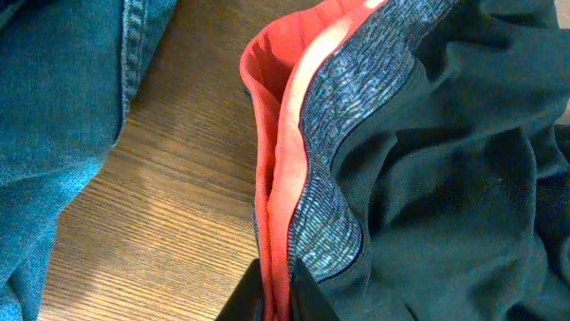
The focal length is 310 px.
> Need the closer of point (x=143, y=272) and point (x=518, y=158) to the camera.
point (x=143, y=272)
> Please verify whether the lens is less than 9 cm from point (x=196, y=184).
no
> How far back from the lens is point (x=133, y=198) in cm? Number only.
16.3
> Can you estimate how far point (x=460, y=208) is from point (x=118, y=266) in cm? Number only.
21.2
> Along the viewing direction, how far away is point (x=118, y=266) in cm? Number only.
15.8
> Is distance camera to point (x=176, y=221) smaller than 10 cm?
no
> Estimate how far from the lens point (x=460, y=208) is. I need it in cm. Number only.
20.6
